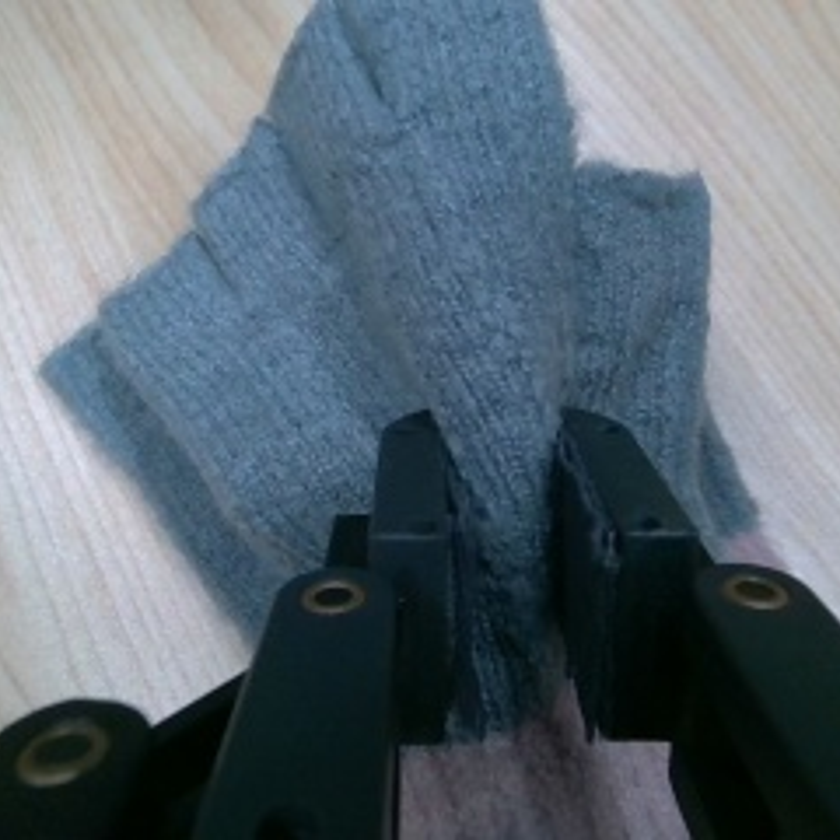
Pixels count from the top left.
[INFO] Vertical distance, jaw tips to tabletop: 1.6 inches
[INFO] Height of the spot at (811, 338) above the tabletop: 0.0 inches
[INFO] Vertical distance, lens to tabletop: 6.0 inches
